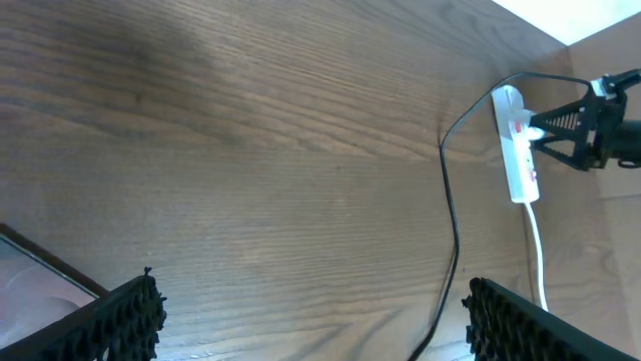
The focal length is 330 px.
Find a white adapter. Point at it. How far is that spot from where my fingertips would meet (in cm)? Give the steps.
Where the fingertips would meet: at (319, 296), depth ~ 9.5 cm
White adapter: at (517, 133), depth ~ 55.3 cm
Ahead = object depth - fingertip depth = 55.3 - 9.5 = 45.8 cm
Right of the fingertips ~ 33.3 cm
Down from the fingertips ~ -11.5 cm
Total distance = sqrt(ahead**2 + right**2 + down**2) = sqrt(45.8**2 + 33.3**2 + (-11.5)**2) = 57.8 cm
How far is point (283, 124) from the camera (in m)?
0.336
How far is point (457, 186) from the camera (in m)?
0.486
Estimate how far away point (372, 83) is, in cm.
42.2
